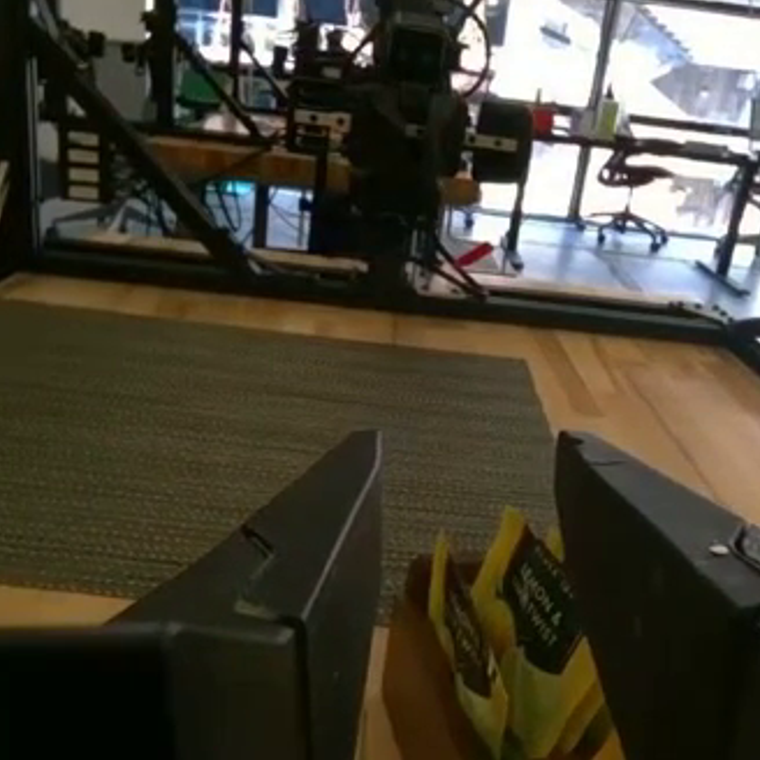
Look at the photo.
> What forward distance along the gripper's pointing direction separates the fingertips from the tea sachets at x=515, y=603?
About 4.6 inches.
> Tell me the sideways offset of the tea sachets at x=515, y=603 relative to the end effector.
Right: 1.0 inches.
> What is the up/down distance the TCP must travel in the tool frame to align with the tea sachets at x=515, y=603?
Down: 4.7 inches.
